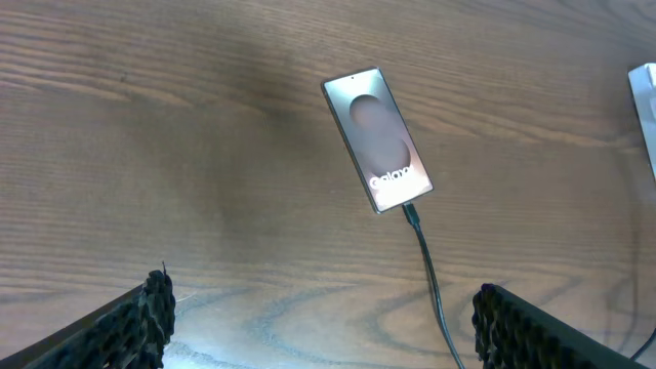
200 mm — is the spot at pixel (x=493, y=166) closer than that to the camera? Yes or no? no
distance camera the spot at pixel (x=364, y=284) 345 mm
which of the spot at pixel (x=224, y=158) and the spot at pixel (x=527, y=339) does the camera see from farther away the spot at pixel (x=224, y=158)
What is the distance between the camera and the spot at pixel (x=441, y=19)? 456 mm
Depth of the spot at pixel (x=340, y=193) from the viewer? 361 mm
